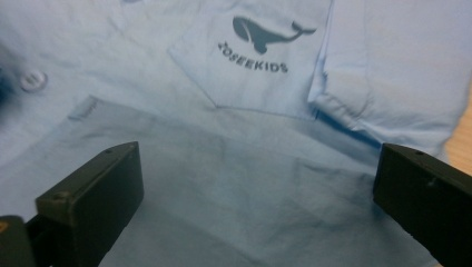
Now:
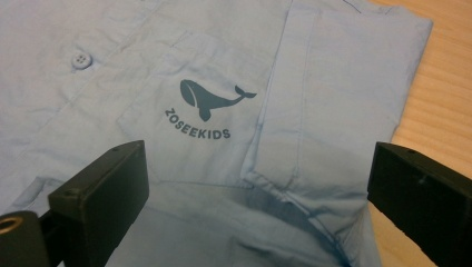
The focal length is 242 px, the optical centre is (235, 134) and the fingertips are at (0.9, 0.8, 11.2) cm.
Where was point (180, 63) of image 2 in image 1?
[233, 1]
